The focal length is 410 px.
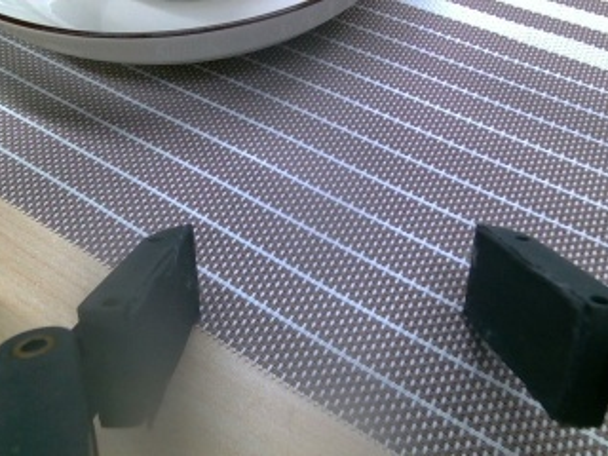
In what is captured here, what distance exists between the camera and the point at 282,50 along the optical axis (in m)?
0.157

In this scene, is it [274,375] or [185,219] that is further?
[185,219]

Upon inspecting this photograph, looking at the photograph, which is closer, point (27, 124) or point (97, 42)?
point (97, 42)

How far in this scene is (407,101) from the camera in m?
0.144

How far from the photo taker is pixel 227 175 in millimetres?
127

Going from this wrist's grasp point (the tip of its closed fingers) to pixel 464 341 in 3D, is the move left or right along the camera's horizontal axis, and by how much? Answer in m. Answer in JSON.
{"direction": "right", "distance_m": 0.033}

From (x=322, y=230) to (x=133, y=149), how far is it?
0.220 ft

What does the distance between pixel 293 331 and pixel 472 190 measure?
69 millimetres

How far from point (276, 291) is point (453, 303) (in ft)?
0.151

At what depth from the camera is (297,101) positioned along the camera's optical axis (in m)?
0.143

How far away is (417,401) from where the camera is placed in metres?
0.095

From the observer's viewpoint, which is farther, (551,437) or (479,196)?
(479,196)

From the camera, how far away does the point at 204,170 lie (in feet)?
0.421

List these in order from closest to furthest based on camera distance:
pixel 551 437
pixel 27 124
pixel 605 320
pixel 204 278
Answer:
1. pixel 605 320
2. pixel 551 437
3. pixel 204 278
4. pixel 27 124

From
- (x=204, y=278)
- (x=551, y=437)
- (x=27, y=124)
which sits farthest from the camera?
(x=27, y=124)

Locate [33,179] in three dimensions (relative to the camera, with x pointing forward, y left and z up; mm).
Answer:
(126, 84, 15)

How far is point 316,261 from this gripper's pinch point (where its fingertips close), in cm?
0.5

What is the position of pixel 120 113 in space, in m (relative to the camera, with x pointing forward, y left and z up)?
(0.140, 0.063, 0.039)

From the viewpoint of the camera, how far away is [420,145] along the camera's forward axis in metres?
0.134

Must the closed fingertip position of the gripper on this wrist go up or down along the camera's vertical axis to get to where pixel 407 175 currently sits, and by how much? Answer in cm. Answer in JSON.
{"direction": "up", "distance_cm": 2.2}

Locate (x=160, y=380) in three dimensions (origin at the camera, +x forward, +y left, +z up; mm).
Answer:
(71, 25, -27)

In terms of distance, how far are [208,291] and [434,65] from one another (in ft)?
0.379

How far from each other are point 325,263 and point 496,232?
45 millimetres

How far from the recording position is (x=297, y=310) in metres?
0.106

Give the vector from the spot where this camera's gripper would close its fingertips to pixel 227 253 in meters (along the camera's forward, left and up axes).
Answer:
(0.001, 0.028, -0.001)

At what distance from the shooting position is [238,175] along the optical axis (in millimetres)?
127

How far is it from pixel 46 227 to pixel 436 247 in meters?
0.111
